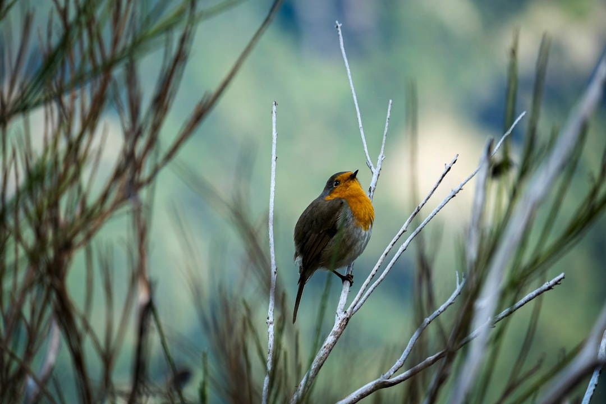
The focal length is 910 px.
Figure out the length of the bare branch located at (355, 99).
11.4cm

